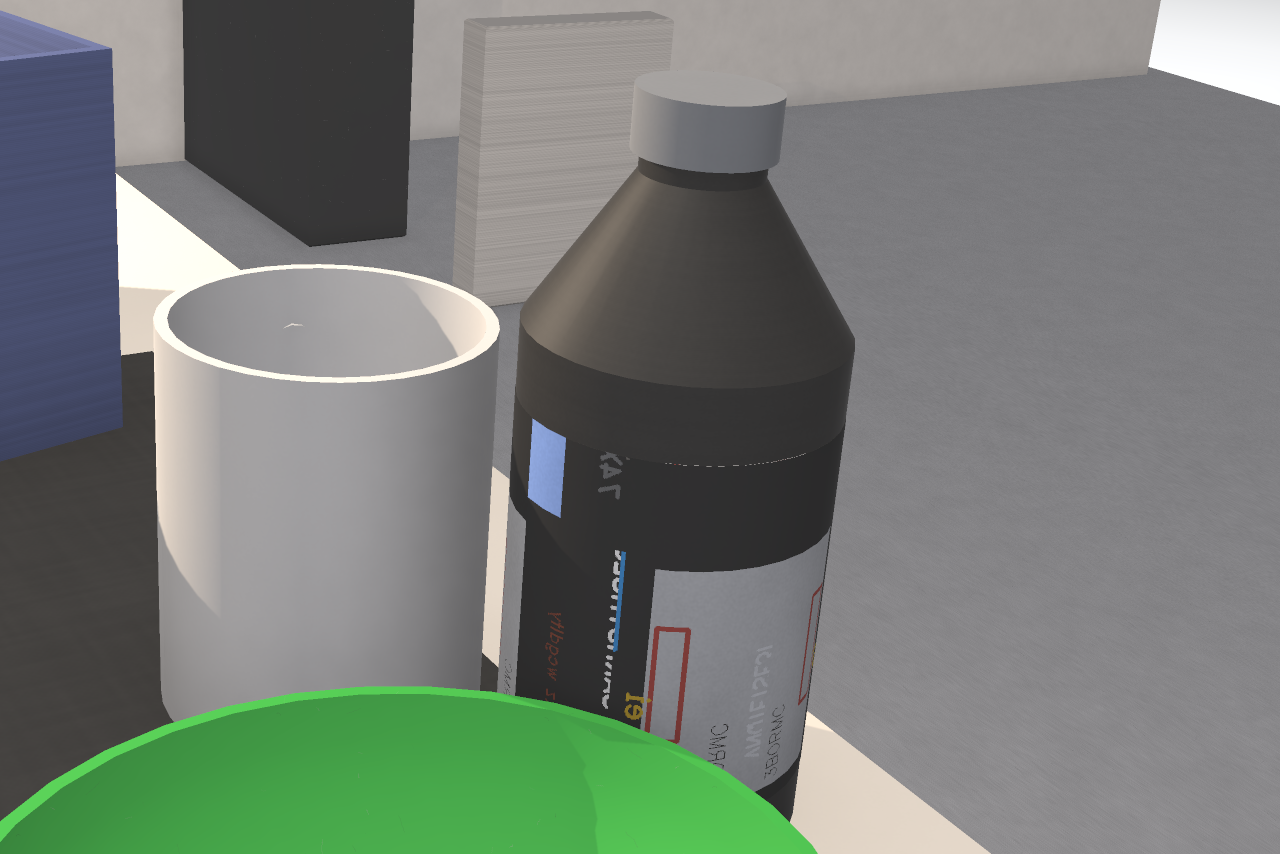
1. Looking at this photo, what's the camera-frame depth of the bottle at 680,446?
I'd say 361 millimeters.
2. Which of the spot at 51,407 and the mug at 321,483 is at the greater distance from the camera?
Looks like the spot at 51,407.
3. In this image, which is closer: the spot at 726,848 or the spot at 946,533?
The spot at 726,848 is closer.
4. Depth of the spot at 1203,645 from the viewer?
I'd say 2312 millimeters.
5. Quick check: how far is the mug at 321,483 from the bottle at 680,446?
Close to 85 millimeters.
